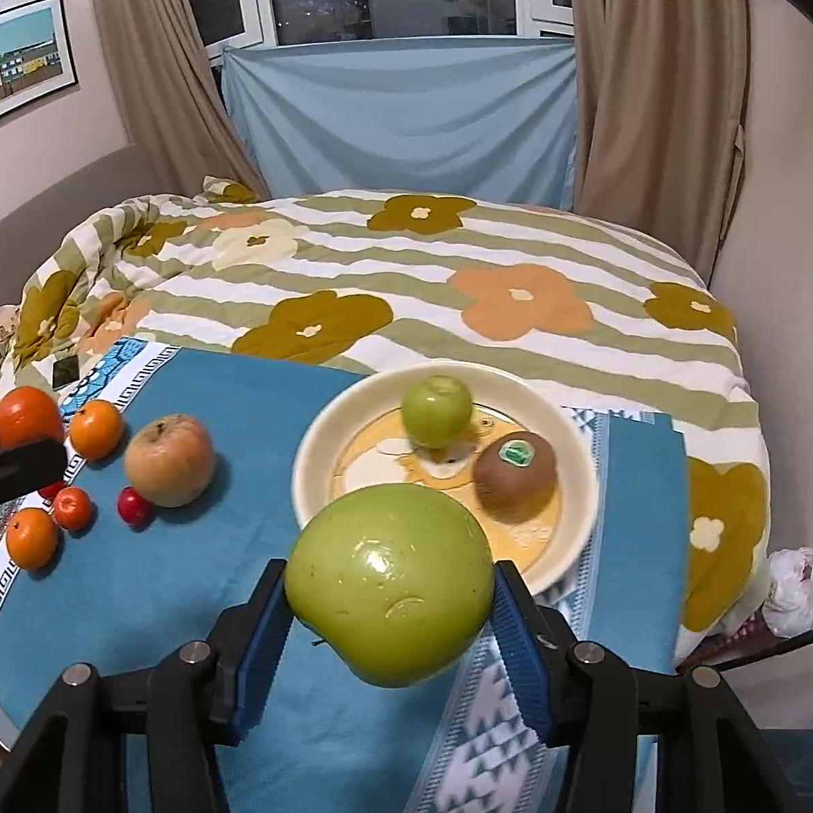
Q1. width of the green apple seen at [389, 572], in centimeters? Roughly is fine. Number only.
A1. 5

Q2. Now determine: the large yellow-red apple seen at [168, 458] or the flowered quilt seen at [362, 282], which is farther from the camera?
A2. flowered quilt

